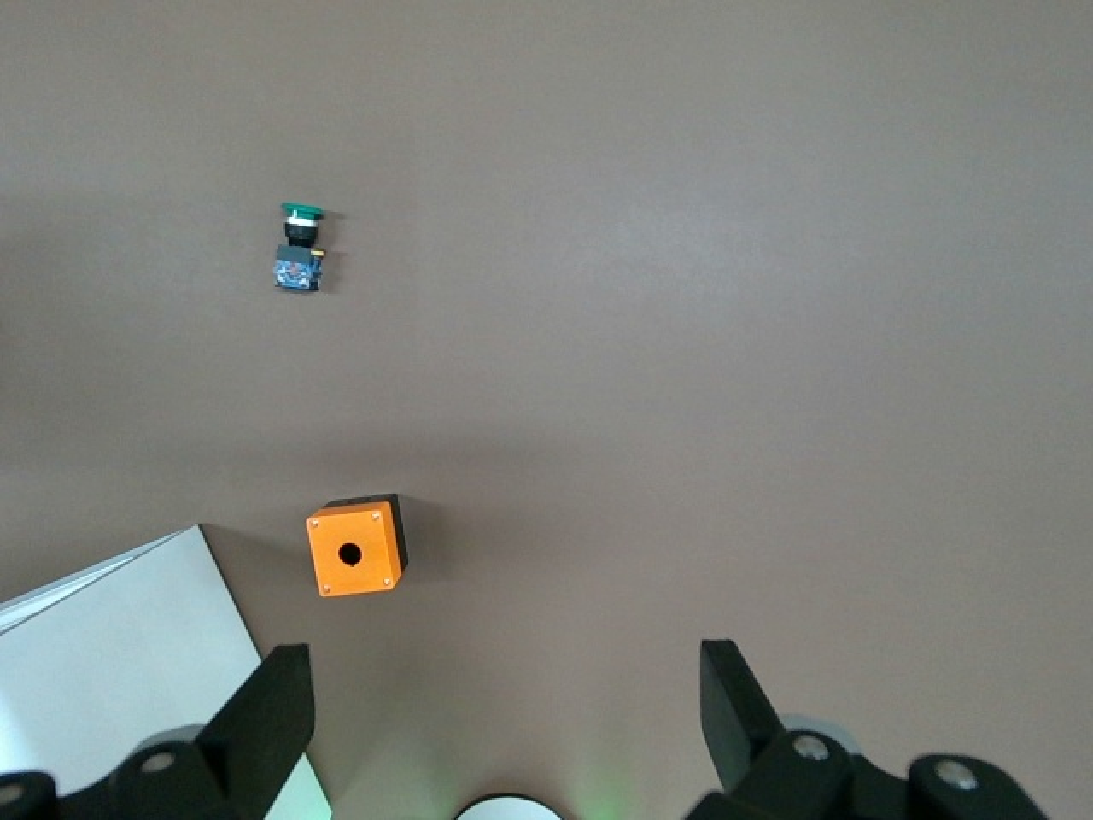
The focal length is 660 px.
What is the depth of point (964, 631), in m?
0.673
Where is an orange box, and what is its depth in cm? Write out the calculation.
Pixel: (359, 542)
Edge pixels: (313, 553), (404, 538)
Size in the image = sqrt((404 - 313)^2 + (553 - 538)^2) = 92 px
True size ≈ 8.5 cm
Distance = focal length * true size / size in the image = 660 * 8.5 / 92 = 61.0 cm
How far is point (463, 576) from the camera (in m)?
0.681
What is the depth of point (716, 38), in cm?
60.0
